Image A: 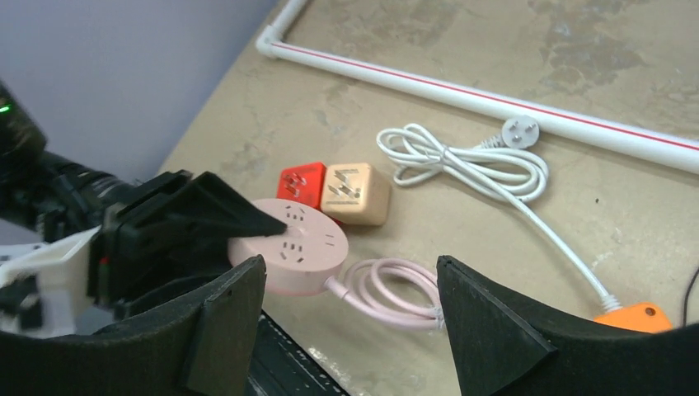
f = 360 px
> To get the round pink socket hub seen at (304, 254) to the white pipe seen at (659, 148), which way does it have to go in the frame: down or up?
Up.
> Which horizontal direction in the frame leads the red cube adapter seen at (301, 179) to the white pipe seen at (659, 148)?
Right.
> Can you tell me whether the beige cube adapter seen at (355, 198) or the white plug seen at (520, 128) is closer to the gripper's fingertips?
The beige cube adapter.
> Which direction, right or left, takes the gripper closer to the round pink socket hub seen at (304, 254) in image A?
Left.
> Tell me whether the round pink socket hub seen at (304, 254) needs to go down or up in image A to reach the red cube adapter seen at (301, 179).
Up.
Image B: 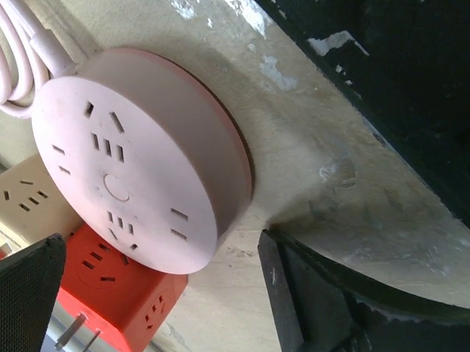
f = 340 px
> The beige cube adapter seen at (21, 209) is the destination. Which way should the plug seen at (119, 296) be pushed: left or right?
Left.
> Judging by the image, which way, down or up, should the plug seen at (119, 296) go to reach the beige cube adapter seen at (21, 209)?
Up.
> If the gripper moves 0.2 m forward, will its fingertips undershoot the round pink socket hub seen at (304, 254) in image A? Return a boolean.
False
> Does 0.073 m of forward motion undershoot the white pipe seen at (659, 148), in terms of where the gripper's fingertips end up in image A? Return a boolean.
True
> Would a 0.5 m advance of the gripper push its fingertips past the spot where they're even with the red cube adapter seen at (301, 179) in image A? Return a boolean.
True
